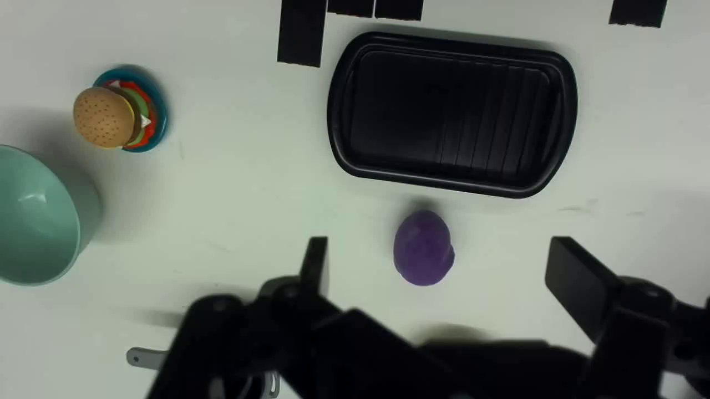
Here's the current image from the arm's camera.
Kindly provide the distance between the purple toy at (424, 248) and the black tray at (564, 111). around 20.6cm
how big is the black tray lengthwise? around 26.4cm
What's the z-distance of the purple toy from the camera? around 44.6cm
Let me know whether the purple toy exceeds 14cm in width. no
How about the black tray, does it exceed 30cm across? no
